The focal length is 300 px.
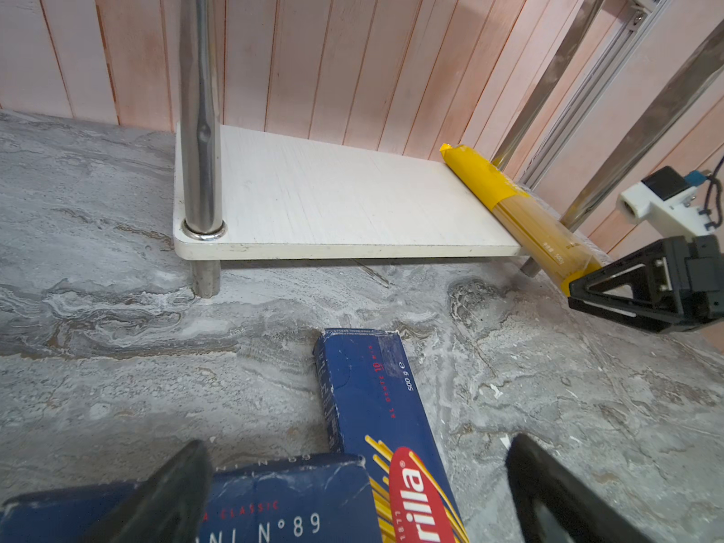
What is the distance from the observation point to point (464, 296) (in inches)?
15.30

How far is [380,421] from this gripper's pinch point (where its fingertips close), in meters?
0.113

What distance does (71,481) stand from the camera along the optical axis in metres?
0.160

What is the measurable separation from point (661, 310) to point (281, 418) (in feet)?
1.073

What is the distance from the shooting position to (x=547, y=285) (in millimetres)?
477

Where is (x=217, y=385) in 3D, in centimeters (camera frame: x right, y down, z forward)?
(-10.5, 7.8, 21.9)

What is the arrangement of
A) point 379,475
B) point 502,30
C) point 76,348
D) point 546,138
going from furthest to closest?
point 546,138 → point 502,30 → point 76,348 → point 379,475

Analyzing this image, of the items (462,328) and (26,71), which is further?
(26,71)

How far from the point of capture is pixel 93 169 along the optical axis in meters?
0.332

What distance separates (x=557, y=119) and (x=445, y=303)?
0.675 metres

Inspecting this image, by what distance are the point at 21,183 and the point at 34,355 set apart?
19.4 cm

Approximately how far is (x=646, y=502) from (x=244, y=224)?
0.417 metres

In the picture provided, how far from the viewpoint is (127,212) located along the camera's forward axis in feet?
0.997

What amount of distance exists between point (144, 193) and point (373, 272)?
0.869ft

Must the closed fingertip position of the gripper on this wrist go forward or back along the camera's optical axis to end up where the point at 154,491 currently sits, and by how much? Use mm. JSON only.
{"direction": "back", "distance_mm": 24}

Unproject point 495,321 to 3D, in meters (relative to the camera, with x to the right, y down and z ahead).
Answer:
(0.164, 0.058, 0.375)

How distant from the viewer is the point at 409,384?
0.742 feet

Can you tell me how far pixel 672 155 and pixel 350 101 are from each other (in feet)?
2.111

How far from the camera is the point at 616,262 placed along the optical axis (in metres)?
0.289

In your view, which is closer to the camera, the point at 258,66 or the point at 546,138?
the point at 258,66

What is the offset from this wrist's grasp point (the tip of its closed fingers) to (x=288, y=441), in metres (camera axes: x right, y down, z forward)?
(-0.049, 0.057, 0.116)

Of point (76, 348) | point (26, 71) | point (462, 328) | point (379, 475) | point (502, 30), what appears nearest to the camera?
point (379, 475)

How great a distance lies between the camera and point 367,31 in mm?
487

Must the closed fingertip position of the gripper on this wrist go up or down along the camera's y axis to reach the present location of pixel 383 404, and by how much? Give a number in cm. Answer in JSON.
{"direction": "down", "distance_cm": 3.2}

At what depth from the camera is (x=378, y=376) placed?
22.1 cm

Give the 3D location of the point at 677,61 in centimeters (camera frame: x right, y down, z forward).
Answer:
(60.4, -37.6, 60.1)

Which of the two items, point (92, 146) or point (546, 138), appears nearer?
point (92, 146)
